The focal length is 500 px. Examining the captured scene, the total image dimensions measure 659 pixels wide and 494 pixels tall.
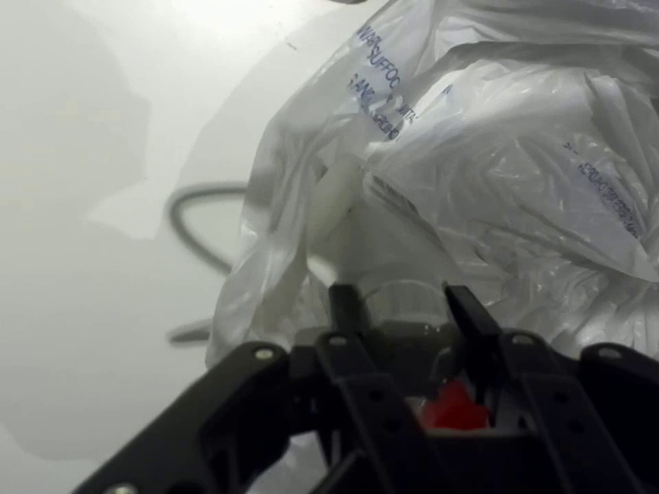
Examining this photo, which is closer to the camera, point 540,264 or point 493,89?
point 493,89

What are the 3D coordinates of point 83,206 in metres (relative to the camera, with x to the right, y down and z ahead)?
(-0.139, -0.023, 0.280)

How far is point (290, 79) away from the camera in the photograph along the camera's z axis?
10.23 inches

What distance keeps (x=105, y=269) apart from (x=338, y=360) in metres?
0.222

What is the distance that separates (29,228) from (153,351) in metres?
0.103

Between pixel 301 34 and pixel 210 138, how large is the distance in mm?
71

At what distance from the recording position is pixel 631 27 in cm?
22.9

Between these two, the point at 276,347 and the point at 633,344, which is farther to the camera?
the point at 633,344

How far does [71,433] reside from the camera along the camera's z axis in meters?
0.336

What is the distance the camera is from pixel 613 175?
0.268 metres

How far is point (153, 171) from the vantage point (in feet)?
0.901

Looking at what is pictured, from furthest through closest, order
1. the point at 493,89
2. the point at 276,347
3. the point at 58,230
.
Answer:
the point at 58,230
the point at 493,89
the point at 276,347

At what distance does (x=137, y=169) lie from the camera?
0.274m

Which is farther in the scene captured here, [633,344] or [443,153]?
[633,344]

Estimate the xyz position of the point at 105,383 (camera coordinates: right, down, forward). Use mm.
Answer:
(-146, 89, 323)

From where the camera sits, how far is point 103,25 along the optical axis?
24.8 centimetres

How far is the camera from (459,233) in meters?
0.282

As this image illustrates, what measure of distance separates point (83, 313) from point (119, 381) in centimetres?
5.3

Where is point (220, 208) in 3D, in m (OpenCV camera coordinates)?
(-0.062, -0.022, 0.284)

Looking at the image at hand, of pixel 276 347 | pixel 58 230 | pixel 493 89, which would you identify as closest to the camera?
pixel 276 347

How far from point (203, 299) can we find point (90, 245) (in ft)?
0.236

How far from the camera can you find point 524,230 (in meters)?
0.278

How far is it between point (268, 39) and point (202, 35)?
33mm
